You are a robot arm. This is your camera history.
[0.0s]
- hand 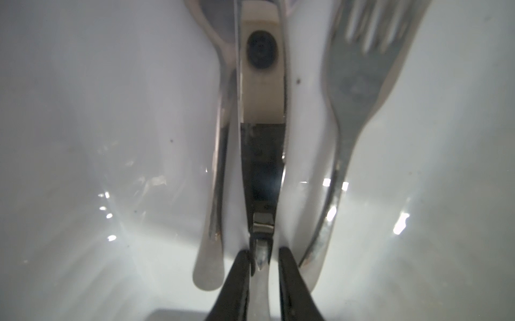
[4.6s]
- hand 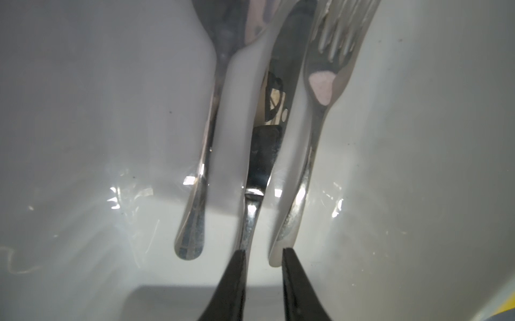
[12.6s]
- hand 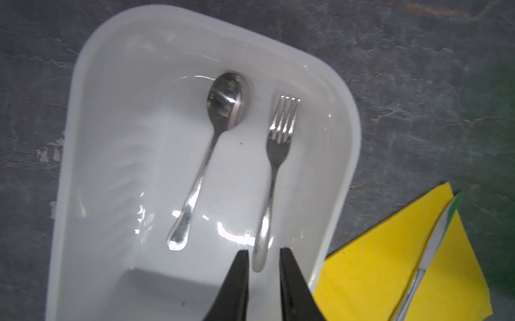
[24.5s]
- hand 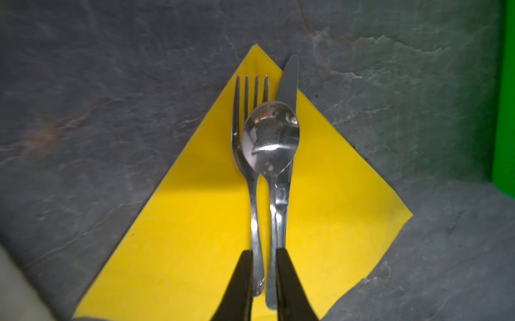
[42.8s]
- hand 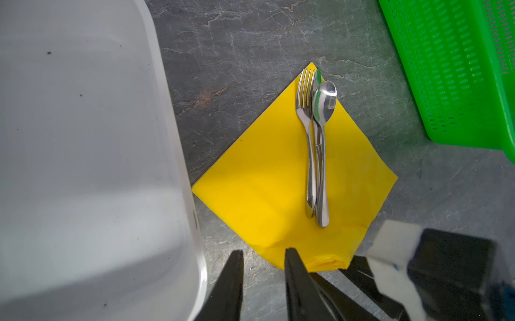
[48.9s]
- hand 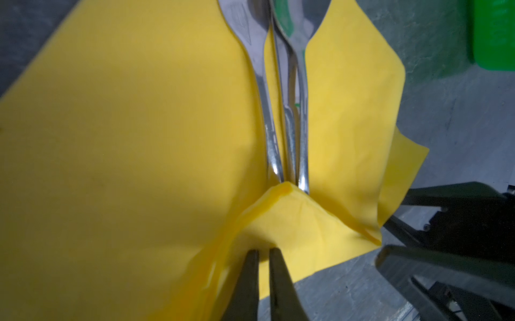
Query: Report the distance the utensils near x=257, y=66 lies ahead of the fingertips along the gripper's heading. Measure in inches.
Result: 1.0
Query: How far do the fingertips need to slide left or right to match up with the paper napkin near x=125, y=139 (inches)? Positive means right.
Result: -1.9
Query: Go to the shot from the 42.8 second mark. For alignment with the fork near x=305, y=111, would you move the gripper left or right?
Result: right
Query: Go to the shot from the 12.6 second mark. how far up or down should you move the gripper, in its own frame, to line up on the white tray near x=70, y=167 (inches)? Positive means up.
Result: 1.5
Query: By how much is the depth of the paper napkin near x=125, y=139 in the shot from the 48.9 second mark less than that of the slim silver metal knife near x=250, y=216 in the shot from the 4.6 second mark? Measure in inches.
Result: 1.9
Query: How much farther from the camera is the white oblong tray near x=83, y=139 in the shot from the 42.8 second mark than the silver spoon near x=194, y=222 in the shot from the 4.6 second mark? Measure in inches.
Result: 1.7
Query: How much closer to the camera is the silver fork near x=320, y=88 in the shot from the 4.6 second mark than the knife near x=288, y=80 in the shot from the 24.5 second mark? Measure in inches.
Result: 0.8
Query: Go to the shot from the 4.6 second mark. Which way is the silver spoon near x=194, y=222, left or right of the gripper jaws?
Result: left
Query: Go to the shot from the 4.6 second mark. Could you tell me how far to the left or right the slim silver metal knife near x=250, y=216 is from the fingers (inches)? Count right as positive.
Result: -0.2
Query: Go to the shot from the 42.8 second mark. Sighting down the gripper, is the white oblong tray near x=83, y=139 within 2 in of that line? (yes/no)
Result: No
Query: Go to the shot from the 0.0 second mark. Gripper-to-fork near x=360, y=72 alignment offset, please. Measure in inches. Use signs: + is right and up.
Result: (1.2, 3.3)
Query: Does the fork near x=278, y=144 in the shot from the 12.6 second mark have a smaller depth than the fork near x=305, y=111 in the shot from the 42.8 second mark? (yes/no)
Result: Yes
